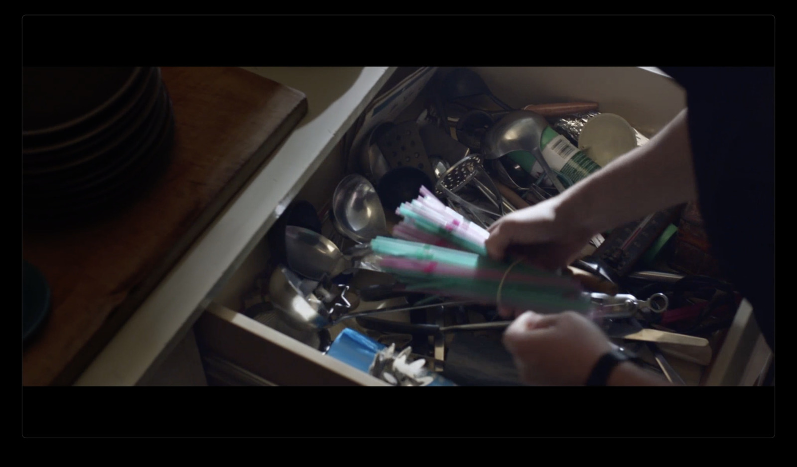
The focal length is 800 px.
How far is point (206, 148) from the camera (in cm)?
70.9
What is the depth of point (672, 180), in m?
0.699
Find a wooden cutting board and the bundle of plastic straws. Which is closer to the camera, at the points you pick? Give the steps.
Wooden cutting board: pixel (156, 217), depth ≈ 65.8 cm
Bundle of plastic straws: pixel (466, 262), depth ≈ 73.9 cm
Depths: 65.8 < 73.9
Closer: wooden cutting board
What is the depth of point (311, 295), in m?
0.770
